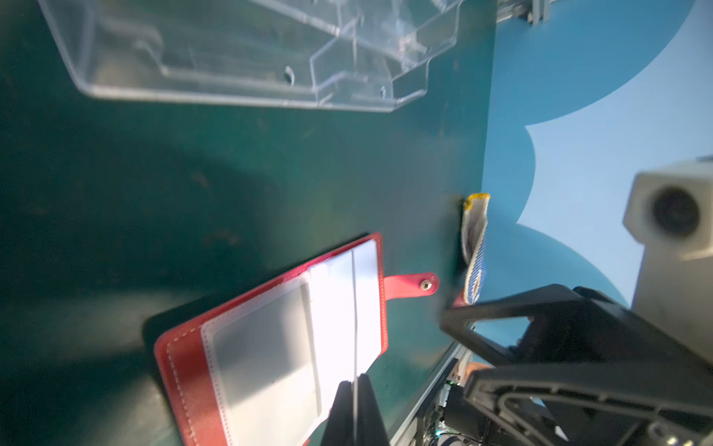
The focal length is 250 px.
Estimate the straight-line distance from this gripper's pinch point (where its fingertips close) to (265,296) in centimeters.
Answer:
5.6

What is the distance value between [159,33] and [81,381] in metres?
0.11

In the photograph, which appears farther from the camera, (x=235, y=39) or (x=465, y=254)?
(x=465, y=254)

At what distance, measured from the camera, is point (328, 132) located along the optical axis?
0.15 metres

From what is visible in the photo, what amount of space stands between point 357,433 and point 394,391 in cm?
23.7

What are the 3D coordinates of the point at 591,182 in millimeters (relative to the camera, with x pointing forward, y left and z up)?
(506, -487, 102)

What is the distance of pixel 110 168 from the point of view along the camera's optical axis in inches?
3.04

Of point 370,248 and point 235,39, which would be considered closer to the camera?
point 235,39

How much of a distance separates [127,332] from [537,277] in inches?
27.46

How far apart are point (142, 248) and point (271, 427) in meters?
0.10

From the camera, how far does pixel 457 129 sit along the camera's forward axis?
37.1cm

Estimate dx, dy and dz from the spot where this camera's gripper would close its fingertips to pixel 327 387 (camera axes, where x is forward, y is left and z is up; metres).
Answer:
(0.069, 0.017, -0.043)

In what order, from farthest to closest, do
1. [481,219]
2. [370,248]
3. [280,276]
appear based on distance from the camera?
1. [481,219]
2. [370,248]
3. [280,276]

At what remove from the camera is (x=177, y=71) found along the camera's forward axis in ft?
0.29

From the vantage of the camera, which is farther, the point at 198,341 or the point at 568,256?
the point at 568,256

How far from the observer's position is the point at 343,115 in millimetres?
162

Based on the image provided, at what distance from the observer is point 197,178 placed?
9.7 cm

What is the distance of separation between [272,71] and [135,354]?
0.397ft

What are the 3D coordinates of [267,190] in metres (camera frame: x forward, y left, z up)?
(0.122, 0.042, 0.021)

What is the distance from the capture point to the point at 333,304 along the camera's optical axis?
163 mm

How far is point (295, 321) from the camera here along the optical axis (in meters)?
0.14

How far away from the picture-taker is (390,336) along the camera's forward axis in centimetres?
24.8

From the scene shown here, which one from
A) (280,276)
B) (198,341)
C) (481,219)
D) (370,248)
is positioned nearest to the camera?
(198,341)

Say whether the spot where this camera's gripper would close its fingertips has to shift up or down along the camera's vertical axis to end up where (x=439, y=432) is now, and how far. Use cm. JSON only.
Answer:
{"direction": "down", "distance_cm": 23.0}

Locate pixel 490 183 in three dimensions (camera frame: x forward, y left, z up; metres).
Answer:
(0.592, -0.327, 0.117)

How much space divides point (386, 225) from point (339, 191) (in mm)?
71

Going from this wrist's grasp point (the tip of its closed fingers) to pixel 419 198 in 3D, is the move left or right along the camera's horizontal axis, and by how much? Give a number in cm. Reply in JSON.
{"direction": "right", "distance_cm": 7.5}
